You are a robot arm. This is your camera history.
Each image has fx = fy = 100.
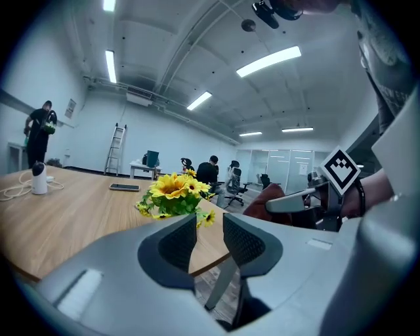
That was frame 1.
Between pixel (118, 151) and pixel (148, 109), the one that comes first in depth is pixel (118, 151).
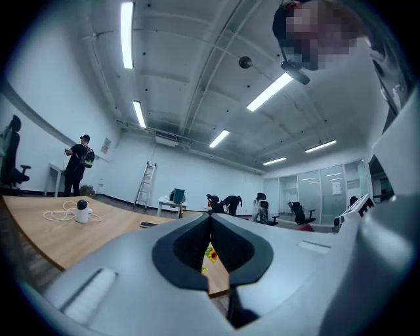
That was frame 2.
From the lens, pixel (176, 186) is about 4.13 m away.
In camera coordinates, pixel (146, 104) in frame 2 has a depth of 2.69 m.
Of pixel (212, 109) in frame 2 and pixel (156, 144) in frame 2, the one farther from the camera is pixel (156, 144) in frame 2.
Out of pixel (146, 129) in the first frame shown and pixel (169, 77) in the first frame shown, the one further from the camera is pixel (146, 129) in the first frame shown.
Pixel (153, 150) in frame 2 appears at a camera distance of 4.12 m.
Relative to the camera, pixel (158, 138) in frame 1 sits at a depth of 3.76 m.
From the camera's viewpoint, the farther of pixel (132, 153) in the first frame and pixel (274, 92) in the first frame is pixel (132, 153) in the first frame.
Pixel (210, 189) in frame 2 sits 4.68 m from the camera.
